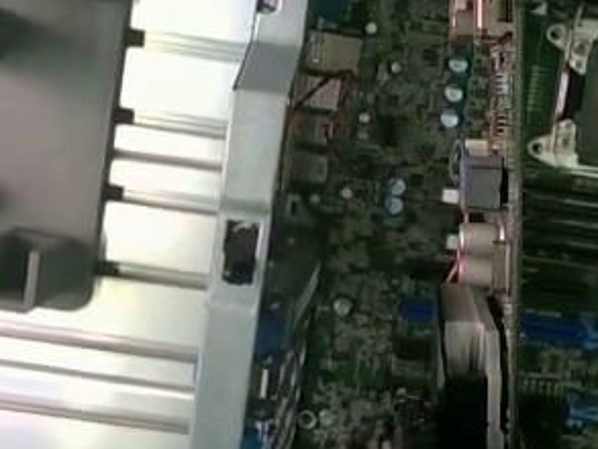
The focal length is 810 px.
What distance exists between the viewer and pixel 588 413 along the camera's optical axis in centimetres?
39.4

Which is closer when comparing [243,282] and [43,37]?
[243,282]

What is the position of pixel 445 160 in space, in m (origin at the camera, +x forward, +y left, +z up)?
(0.387, -0.072, 0.031)

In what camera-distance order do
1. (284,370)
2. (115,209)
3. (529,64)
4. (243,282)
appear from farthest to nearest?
(115,209) → (529,64) → (284,370) → (243,282)

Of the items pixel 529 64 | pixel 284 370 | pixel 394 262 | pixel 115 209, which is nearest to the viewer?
pixel 284 370

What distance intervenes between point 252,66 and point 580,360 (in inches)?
9.52

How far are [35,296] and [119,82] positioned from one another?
0.112 meters

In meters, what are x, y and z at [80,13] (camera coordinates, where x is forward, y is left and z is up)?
(0.416, 0.106, 0.105)

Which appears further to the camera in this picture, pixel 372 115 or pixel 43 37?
pixel 43 37

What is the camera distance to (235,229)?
25.3cm

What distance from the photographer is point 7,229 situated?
438 millimetres

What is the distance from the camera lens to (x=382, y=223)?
0.397 metres

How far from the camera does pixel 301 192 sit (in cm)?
38.7

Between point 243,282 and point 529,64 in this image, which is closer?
point 243,282

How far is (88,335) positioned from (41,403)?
4.6cm

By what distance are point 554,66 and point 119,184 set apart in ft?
0.749

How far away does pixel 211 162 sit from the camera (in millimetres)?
424

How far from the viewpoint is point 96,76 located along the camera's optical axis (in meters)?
0.420

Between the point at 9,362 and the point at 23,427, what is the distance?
36 millimetres

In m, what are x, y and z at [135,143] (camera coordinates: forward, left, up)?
(0.428, 0.081, 0.042)

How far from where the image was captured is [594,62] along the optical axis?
36.7 cm

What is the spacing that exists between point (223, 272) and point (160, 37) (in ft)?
0.659

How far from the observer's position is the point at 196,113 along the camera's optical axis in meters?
0.421
